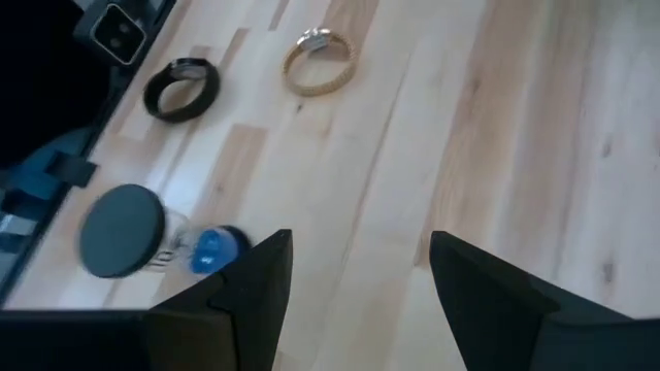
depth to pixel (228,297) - 2.5 inches
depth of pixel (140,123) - 12.7 inches
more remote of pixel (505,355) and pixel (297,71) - Pixel (297,71)
